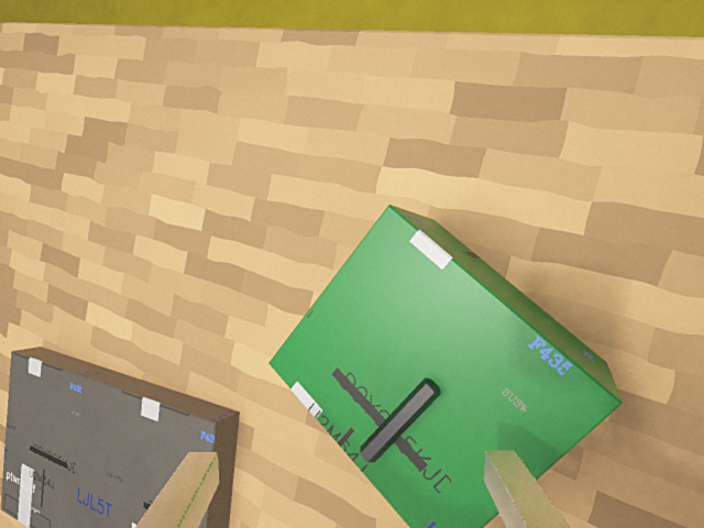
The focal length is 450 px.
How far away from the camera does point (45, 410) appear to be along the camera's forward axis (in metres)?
0.33

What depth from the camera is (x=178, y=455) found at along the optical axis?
10.67 inches

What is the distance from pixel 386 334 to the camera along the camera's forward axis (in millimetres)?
168

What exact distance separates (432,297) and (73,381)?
28.3 centimetres

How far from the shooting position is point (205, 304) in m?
0.29

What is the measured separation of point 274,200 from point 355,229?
0.06 meters

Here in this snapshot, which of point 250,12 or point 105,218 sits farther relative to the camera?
point 250,12

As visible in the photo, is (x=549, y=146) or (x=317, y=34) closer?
(x=549, y=146)

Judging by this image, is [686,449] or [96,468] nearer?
[686,449]

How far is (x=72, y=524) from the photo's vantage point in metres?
0.32

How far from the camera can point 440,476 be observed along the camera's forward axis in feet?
0.52

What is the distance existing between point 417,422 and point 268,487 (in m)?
0.15

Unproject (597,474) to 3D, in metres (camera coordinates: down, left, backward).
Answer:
(0.092, -0.107, -0.194)

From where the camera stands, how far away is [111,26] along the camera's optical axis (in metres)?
0.33

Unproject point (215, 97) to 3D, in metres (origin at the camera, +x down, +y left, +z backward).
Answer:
(-0.108, 0.089, -0.289)

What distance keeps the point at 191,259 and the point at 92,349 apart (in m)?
0.12

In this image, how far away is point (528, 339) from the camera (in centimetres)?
14.6

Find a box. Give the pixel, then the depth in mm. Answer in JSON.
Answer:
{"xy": [453, 343], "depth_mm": 157}
